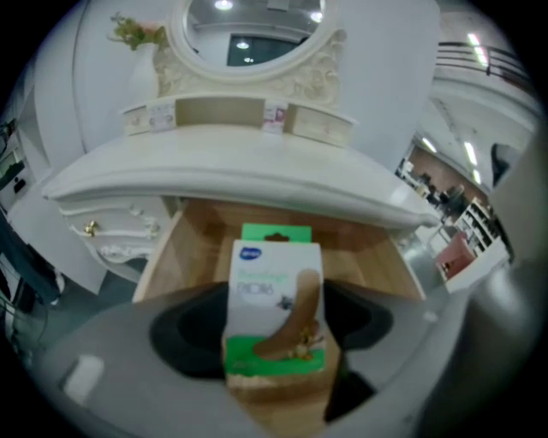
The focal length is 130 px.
Input: Along the viewing direction, how far away is the small plaster box, in centimetres?
Output: Approx. 7.4 centimetres
Input: Which is the closer of the two, the spot at (188, 182) or the open drawer at (192, 249)?
Output: The spot at (188, 182)
Input: How far do you reckon the spot at (329, 196) is from the spot at (221, 268), in centimetres?
Output: Approx. 16.6 centimetres
Input: Straight-line distance, the spot at (323, 222) to the spot at (384, 275), in centimetres?
Output: Approx. 14.2 centimetres
